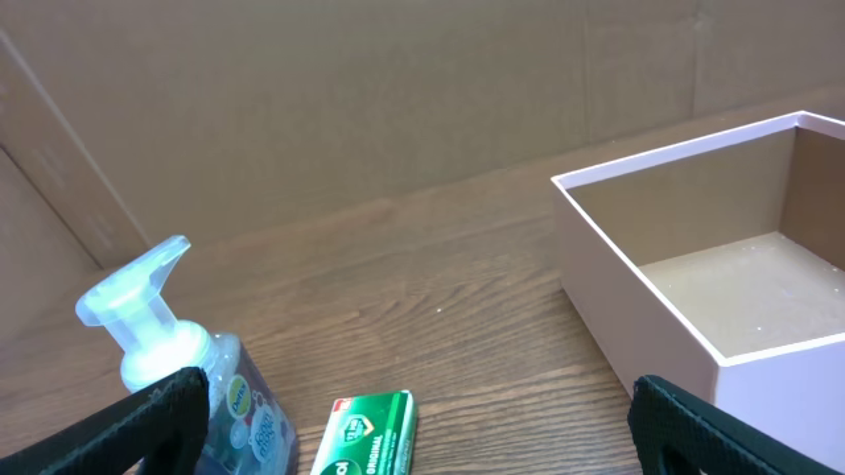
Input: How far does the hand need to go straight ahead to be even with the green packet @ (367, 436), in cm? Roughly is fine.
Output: 11 centimeters
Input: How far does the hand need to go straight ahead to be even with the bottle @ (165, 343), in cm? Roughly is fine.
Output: 9 centimeters
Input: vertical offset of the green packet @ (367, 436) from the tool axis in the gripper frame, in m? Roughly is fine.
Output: down 0.15 meters
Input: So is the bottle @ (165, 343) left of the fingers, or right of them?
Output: left
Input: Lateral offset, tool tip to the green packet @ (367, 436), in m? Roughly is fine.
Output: left 0.03 meters
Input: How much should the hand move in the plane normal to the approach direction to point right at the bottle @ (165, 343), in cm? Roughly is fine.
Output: left 12 centimeters and down 6 centimeters
